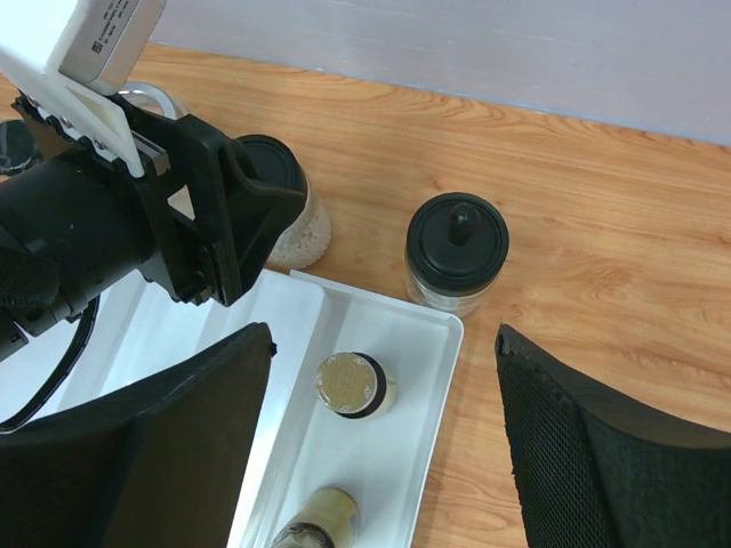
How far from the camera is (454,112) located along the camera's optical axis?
1.433 ft

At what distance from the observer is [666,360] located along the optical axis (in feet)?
1.20

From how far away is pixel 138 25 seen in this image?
0.567 ft

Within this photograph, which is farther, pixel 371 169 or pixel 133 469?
pixel 371 169

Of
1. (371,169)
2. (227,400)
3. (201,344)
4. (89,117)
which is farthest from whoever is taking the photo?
(371,169)

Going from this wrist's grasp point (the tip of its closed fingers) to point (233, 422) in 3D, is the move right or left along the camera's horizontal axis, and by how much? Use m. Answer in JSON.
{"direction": "left", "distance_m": 0.035}

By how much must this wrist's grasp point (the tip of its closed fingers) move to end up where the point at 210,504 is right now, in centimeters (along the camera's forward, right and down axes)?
(-4.2, -3.7, 3.1)

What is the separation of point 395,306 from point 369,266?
58 mm

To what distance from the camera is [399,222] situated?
41.5 cm

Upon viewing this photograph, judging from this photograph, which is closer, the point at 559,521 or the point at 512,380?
the point at 559,521

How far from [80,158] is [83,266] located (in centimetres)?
4.5

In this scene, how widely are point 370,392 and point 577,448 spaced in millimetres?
164

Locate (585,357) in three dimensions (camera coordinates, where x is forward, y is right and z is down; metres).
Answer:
(0.372, 0.172, 0.065)

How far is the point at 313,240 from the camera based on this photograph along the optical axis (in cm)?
37.5

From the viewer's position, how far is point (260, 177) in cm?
30.7

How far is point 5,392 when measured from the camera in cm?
40.4

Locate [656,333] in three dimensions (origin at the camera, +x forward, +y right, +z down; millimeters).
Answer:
(371, 229, 47)

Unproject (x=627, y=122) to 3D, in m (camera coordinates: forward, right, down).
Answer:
(0.415, 0.231, -0.133)

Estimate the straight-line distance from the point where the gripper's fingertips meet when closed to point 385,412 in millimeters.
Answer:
236

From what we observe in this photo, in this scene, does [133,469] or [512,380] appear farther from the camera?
[512,380]

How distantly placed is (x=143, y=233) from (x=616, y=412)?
0.649 feet

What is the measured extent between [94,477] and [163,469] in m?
0.02

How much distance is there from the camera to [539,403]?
0.10 metres

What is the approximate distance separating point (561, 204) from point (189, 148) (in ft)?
1.04

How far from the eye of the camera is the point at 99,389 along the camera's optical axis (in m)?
0.40

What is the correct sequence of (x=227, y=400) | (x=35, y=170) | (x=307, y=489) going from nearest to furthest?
(x=227, y=400) < (x=35, y=170) < (x=307, y=489)

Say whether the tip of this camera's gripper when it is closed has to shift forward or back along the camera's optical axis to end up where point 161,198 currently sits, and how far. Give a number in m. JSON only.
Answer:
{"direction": "forward", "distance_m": 0.052}
